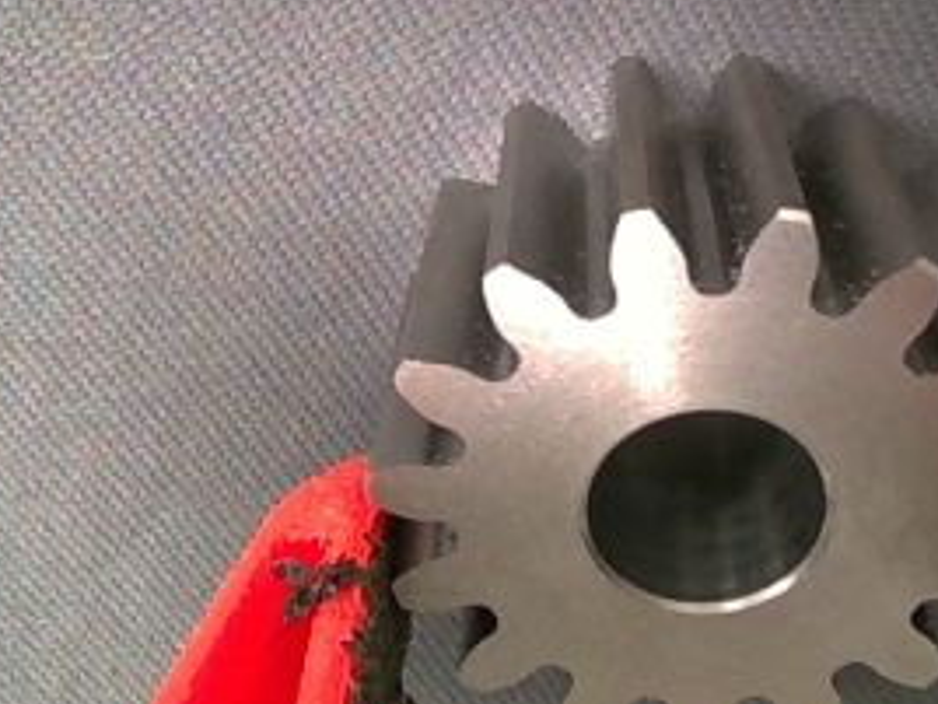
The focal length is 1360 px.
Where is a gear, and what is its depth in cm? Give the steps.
Position in the image: (785, 481)
Edges: (638, 59), (745, 698)
Size in pixels = sqrt((745 - 638)^2 + (698 - 59)^2) = 648 px
Actual size: about 4.3 cm
Depth = focal length * actual size / size in pixels = 1360 * 4.3 / 648 = 9.0 cm
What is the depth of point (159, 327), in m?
0.11
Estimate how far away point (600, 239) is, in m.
0.08
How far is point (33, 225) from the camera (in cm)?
10.3
